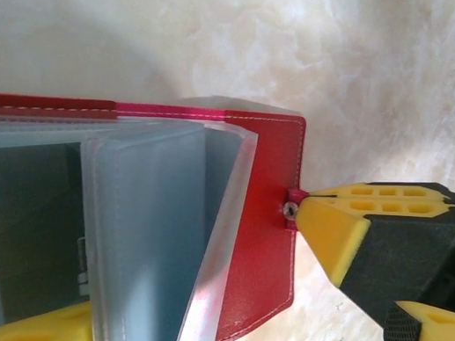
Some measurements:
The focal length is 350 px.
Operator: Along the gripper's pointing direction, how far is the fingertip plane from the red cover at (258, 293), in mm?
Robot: 68
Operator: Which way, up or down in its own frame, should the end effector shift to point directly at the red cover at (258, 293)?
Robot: down
